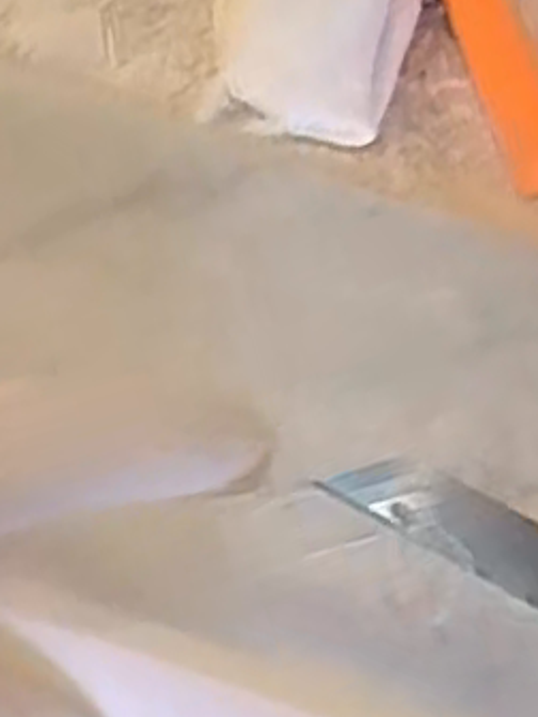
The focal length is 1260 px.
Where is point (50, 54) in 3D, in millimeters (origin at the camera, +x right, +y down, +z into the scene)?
(-77, -106, 438)

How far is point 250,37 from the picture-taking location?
0.411m

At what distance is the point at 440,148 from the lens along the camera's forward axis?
16.60 inches

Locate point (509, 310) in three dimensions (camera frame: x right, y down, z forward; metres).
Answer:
(0.075, -0.015, 0.394)

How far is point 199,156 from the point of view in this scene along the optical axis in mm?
415

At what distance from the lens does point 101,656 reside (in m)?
0.211

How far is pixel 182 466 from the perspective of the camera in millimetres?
218

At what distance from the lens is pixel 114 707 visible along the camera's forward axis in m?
0.212

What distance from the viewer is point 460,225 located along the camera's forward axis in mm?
409

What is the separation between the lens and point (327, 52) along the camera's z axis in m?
0.408
